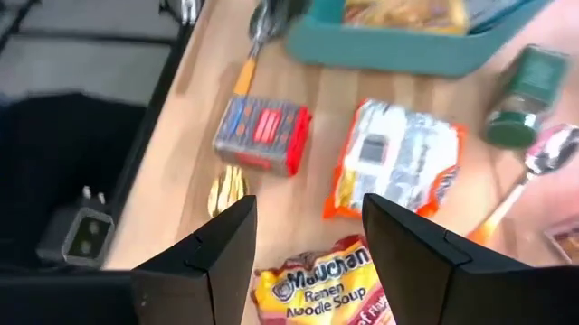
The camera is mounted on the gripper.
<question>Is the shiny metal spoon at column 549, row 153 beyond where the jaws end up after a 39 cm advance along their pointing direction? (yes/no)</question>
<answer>No</answer>
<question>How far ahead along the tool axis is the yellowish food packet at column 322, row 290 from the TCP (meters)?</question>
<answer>Around 0.081 m</answer>
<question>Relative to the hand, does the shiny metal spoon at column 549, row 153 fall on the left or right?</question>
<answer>Right</answer>
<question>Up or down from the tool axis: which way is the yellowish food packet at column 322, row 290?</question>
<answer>Down</answer>
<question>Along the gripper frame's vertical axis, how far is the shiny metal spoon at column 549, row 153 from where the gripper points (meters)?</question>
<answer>0.036 m down</answer>
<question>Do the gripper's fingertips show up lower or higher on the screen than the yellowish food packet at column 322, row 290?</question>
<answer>Higher</answer>
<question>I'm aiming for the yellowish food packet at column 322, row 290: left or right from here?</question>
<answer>Right</answer>
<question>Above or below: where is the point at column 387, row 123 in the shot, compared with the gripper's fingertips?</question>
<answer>Above</answer>
